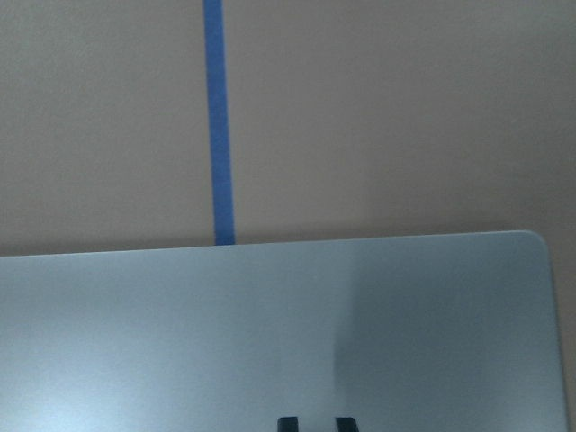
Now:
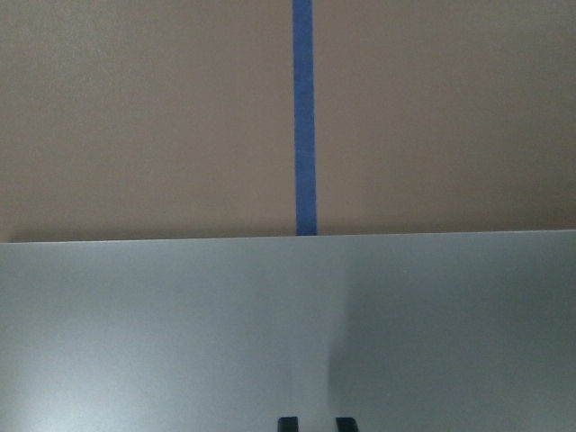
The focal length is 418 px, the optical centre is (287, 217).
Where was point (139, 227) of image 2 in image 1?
[64, 240]
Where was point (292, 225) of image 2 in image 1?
[214, 234]
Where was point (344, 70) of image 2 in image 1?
[262, 80]
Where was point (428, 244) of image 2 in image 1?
[341, 250]
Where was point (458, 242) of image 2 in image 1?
[370, 247]
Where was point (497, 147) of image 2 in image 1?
[411, 152]
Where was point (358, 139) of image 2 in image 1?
[276, 148]
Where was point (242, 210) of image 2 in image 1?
[164, 220]
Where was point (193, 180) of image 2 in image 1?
[115, 192]
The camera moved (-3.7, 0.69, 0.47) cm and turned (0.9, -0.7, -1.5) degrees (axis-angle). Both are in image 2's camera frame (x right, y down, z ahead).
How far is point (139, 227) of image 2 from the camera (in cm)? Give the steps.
In image 1: (64, 240)
Lens distortion: small
Corrected for the turn = (64, 240) rotated by (-0.9, 0.7, 1.5) degrees = (70, 241)
Parallax in x = 70 - 139 = -69 px
Pixels from centre = 70 - 287 = -217 px
Depth = (focal length · move right - pixels from centre · move ahead) / parallax = (418 · (-3.7) - (-217) · 0.47) / (-69) = (-1546.6 - (-101.99)) / (-69) = -1444.61 / (-69) = 20.9 cm
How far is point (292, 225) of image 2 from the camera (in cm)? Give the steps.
In image 1: (214, 234)
Lens distortion: small
Corrected for the turn = (214, 234) rotated by (-0.9, 0.7, 1.5) degrees = (219, 239)
Parallax in x = 219 - 292 = -73 px
Pixels from centre = 219 - 287 = -68 px
Depth = (focal length · move right - pixels from centre · move ahead) / parallax = (418 · (-3.7) - (-68) · 0.47) / (-73) = (-1546.6 - (-31.96)) / (-73) = -1514.64 / (-73) = 20.7 cm
